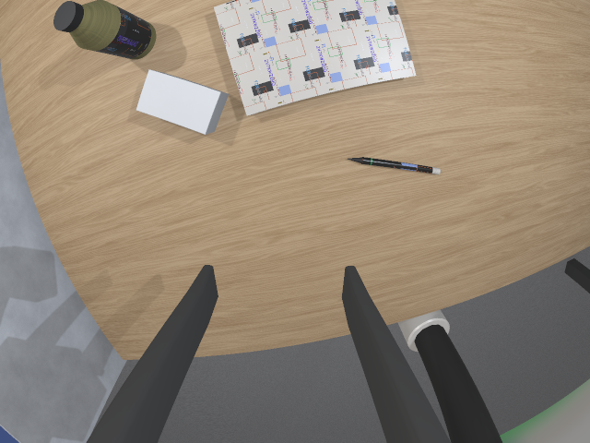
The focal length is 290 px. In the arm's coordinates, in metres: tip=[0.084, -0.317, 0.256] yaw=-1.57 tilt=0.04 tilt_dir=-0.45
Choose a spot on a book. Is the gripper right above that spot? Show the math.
Book: pixel (311, 47)
Where the gripper would land: (285, 166)
Error right in the image: about 0.031 m
Error up in the image: about 0.150 m
Image right, in the arm's axes = (cos(yaw), sin(yaw)) = (cos(-1.57), sin(-1.57)) = (0.001, -1.000)
Image up, in the arm's axes = (-sin(yaw), cos(yaw)) = (1.000, 0.001)
Move = error right * image right + error up * image up = 0.031 * (0.001, -1.000) + 0.150 * (1.000, 0.001) = (0.150, -0.031) m
Target = tip + move = (0.084, -0.317) + (0.150, -0.031) = (0.234, -0.348) m
Length of the move = sqrt(0.150^2 + (-0.031)^2) = 0.153 m
Lined up (within 0.02 m)? 0.153 >= 0.02, so no
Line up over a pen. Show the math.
Pen: pixel (396, 165)
Where the gripper would land: (285, 166)
Error right in the image: about 0.149 m
Error up in the image: about 0.005 m
Image right, in the arm's axes = (cos(yaw), sin(yaw)) = (cos(-1.57), sin(-1.57)) = (0.001, -1.000)
Image up, in the arm's axes = (-sin(yaw), cos(yaw)) = (1.000, 0.001)
Move = error right * image right + error up * image up = 0.149 * (0.001, -1.000) + 0.005 * (1.000, 0.001) = (0.005, -0.149) m
Target = tip + move = (0.084, -0.317) + (0.005, -0.149) = (0.089, -0.466) m
Length of the move = sqrt(0.005^2 + (-0.149)^2) = 0.149 m
Lined up before moving (within 0.02 m)? 0.149 >= 0.02, so no
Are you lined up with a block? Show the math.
Block: pixel (182, 101)
Where the gripper would land: (285, 166)
Error right in the image: about -0.118 m
Error up in the image: about 0.090 m
Image right, in the arm's axes = (cos(yaw), sin(yaw)) = (cos(-1.57), sin(-1.57)) = (0.001, -1.000)
Image up, in the arm's axes = (-sin(yaw), cos(yaw)) = (1.000, 0.001)
Move = error right * image right + error up * image up = -0.118 * (0.001, -1.000) + 0.090 * (1.000, 0.001) = (0.090, 0.118) m
Target = tip + move = (0.084, -0.317) + (0.090, 0.118) = (0.174, -0.199) m
Length of the move = sqrt(0.090^2 + 0.118^2) = 0.148 m
Lined up (within 0.02 m)? 0.148 >= 0.02, so no
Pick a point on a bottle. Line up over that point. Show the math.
Bottle: pixel (106, 29)
Where the gripper would land: (285, 166)
Error right in the image: about -0.177 m
Error up in the image: about 0.177 m
Image right, in the arm's axes = (cos(yaw), sin(yaw)) = (cos(-1.57), sin(-1.57)) = (0.001, -1.000)
Image up, in the arm's axes = (-sin(yaw), cos(yaw)) = (1.000, 0.001)
Move = error right * image right + error up * image up = -0.177 * (0.001, -1.000) + 0.177 * (1.000, 0.001) = (0.177, 0.177) m
Target = tip + move = (0.084, -0.317) + (0.177, 0.177) = (0.261, -0.140) m
Length of the move = sqrt(0.177^2 + 0.177^2) = 0.250 m
Lined up before moving (within 0.02 m)? 0.250 >= 0.02, so no
